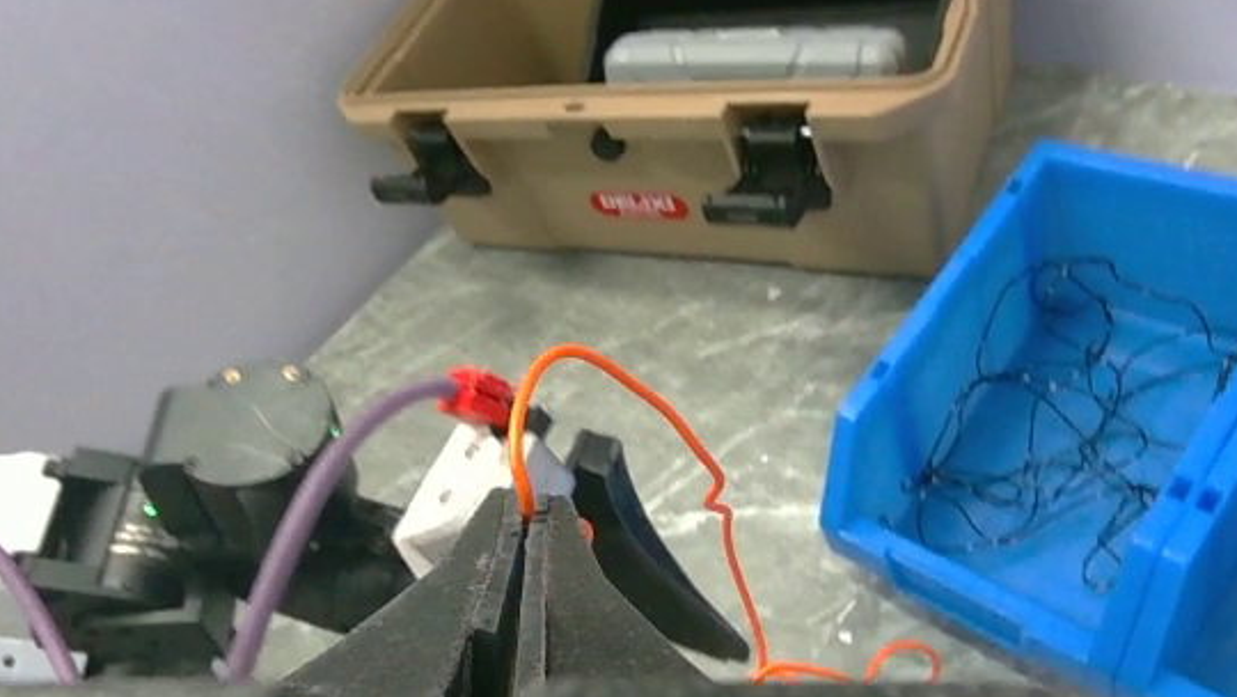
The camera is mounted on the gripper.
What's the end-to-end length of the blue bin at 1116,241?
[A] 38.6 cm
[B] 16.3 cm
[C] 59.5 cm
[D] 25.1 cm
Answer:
[D] 25.1 cm
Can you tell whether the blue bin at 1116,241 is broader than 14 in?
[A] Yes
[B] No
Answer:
[B] No
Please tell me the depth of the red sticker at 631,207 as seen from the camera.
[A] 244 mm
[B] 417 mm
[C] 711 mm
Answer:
[C] 711 mm
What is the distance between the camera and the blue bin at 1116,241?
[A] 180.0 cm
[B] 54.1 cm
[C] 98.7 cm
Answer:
[B] 54.1 cm
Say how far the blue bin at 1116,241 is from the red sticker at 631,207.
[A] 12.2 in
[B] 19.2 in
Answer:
[A] 12.2 in
